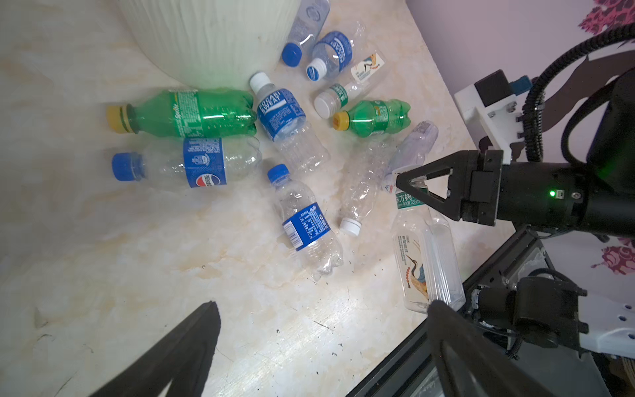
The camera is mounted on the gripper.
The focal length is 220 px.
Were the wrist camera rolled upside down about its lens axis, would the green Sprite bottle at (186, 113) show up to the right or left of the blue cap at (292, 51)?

Right

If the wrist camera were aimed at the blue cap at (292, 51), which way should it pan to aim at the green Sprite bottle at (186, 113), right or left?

Left

